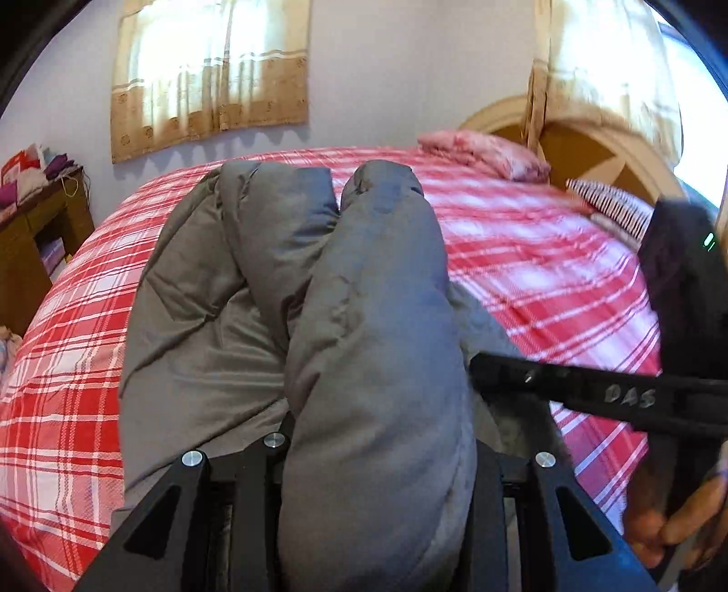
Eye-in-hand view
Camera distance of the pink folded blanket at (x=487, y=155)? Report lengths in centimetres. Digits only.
96.9
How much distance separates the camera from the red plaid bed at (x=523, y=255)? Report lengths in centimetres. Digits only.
42.7
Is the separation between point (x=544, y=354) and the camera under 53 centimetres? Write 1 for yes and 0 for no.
1
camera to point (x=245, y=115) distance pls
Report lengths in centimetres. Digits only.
143.2
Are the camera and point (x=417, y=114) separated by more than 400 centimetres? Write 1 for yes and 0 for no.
0
